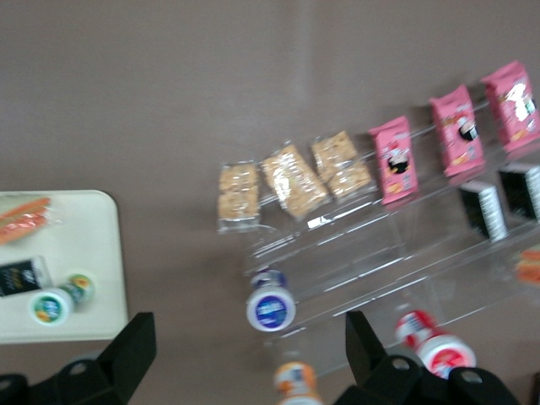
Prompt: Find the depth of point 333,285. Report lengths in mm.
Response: Point 333,285 sits about 576 mm away.

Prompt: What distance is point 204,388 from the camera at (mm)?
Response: Maybe 600 mm.

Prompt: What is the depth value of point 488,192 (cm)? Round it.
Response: 41 cm from the camera.

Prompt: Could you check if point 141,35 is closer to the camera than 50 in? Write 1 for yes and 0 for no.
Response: 1

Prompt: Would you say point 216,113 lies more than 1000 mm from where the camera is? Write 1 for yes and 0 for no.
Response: 0

